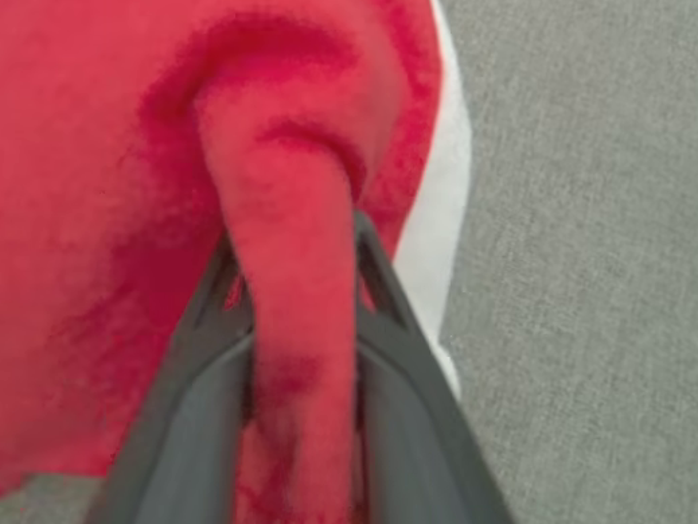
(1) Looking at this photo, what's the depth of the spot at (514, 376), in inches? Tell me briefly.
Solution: The distance from the camera to the spot at (514, 376) is 7.8 inches.
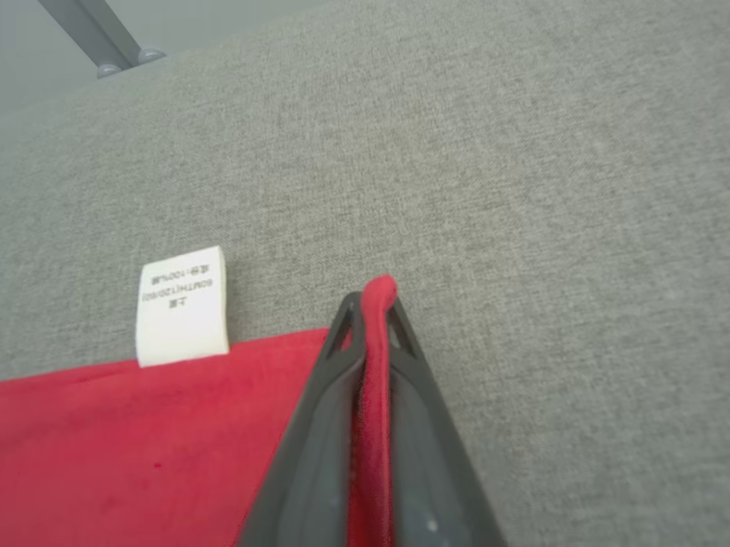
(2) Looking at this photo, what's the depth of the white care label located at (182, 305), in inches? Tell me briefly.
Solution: The distance from the camera to the white care label located at (182, 305) is 4.2 inches.
